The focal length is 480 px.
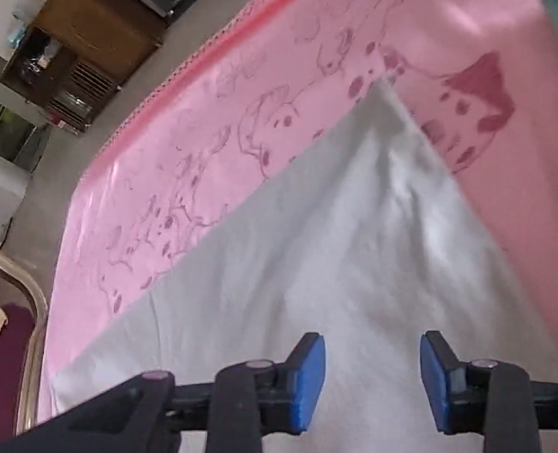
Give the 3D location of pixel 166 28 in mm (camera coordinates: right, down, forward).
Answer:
(-594, -970, 2214)

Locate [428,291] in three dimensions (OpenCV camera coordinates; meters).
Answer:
(0.060, 0.027, 0.187)

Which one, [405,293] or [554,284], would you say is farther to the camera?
[405,293]

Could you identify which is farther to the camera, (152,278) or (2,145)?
(2,145)

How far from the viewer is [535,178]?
0.179m

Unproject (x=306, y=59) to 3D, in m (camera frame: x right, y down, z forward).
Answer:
(0.018, -0.131, 0.362)

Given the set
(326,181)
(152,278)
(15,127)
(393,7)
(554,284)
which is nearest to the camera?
(554,284)

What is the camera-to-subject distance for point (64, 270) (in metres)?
0.585

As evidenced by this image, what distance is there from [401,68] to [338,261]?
0.129 meters

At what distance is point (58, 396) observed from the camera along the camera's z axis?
1.383 ft

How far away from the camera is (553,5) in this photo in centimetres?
17.4

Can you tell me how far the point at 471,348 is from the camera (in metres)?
0.166

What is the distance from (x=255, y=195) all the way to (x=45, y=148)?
3554 mm

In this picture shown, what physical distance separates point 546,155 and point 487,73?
66 mm

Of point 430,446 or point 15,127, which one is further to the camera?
point 15,127

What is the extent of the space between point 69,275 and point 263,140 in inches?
13.76

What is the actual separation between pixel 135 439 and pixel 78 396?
0.384 m

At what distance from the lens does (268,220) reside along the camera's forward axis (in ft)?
0.955

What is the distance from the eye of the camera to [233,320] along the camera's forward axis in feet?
0.912

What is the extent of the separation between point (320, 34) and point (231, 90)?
106mm

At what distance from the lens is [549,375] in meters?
0.141

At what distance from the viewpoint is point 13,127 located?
11.311 feet

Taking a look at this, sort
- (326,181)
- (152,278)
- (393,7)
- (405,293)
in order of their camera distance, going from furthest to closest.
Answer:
(152,278) → (393,7) → (326,181) → (405,293)
